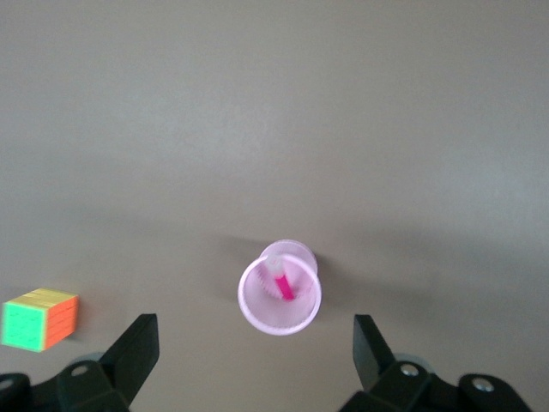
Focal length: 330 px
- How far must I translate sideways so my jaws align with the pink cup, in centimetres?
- 0.9 centimeters right
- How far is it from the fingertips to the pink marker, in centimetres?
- 18.0 centimeters
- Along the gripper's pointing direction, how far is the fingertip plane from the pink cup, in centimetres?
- 22.3 centimeters
